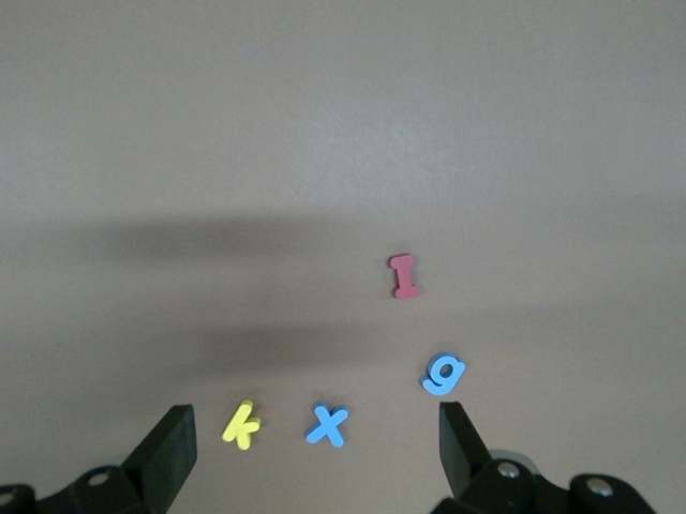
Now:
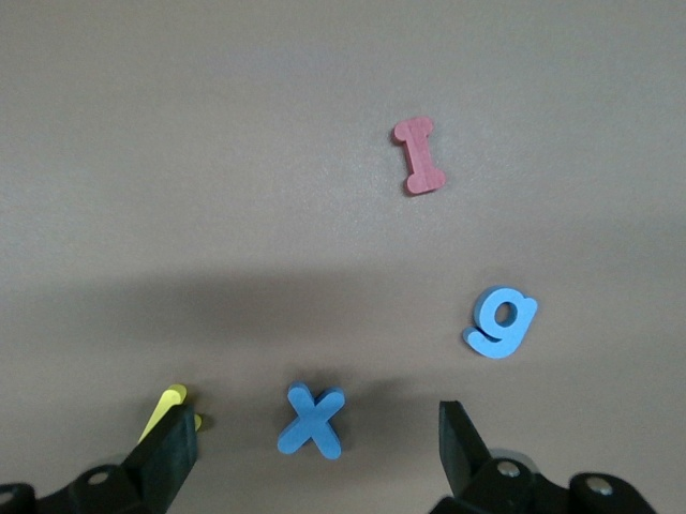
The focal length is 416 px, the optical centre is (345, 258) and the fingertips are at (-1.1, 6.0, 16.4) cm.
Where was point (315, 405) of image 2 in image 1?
[330, 416]
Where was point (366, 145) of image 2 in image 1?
[371, 267]
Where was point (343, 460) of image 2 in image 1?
[344, 448]
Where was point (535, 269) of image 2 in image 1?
[467, 345]
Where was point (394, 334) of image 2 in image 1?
[380, 377]
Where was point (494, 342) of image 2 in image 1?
[438, 386]
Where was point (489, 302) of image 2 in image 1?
[437, 363]
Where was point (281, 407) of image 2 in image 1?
[309, 416]
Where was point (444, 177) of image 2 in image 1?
[418, 291]
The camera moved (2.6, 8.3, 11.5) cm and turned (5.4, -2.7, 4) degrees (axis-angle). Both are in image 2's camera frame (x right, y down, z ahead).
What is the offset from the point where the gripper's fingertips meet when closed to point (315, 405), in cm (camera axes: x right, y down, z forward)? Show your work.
Match in image 1: (330, 416)
Lens distortion: small
Without the rotation = (330, 416) rotated by (-5.4, 2.7, -4) degrees = (362, 463)
Disparity in y = 463 - 405 = 58 px
Pixels from centre = 463 - 258 = 205 px
Depth = (focal length * move down - pixels from centre * move ahead) / disparity = (416 * 8.3 - 205 * 11.5) / 58 = (3452.8 - 2357.5) / 58 = 1095.3 / 58 = 18.9 cm
Right of the camera = (x - centre x) * depth / focal length = (315 - 345) * 18.9 / 416 = -1.4 cm
Down from the camera = (y - centre y) * depth / focal length = (405 - 258) * 18.9 / 416 = 6.7 cm
From the fingertips = (right, down, depth) - fingertips = (-1.4, 6.7, 18.9) - (-1.1, 6.0, 16.4) = (-0.3, 0.7, 2.5) cm
Would the fingertips close on that exact spot? no
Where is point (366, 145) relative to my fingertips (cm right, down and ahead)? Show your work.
Match in image 1: (371, 267)
Lens distortion: small
Without the rotation = (371, 267) rotated by (-5.4, 2.7, -4) degrees = (393, 304)
Disparity in y = 304 - 145 = 159 px
Pixels from centre = 304 - 258 = 46 px
Depth = (focal length * move down - pixels from centre * move ahead) / disparity = (416 * 8.3 - 46 * 11.5) / 159 = (3452.8 - 529) / 159 = 2923.8 / 159 = 18.4 cm
Right of the camera = (x - centre x) * depth / focal length = (366 - 345) * 18.4 / 416 = 0.9 cm
Down from the camera = (y - centre y) * depth / focal length = (145 - 258) * 18.4 / 416 = -5.0 cm
From the fingertips = (right, down, depth) - fingertips = (0.9, -5.0, 18.4) - (-1.1, 6.0, 16.4) = (2.0, -11.0, 2.0) cm
Would the fingertips close on that exact spot? no
